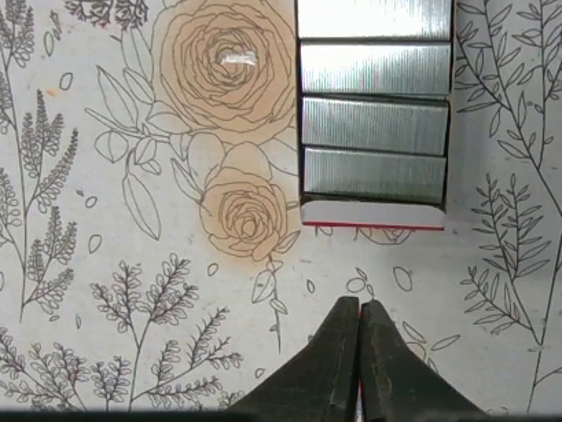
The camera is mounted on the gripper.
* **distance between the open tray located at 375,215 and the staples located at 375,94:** 3 centimetres.
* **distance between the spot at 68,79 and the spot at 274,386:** 12 centimetres.
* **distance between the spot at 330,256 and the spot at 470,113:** 6 centimetres.
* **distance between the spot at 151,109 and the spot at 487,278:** 10 centimetres.
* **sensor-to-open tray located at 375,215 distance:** 15 centimetres.
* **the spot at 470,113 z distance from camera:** 15 centimetres.
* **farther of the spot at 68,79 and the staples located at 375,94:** The spot at 68,79.
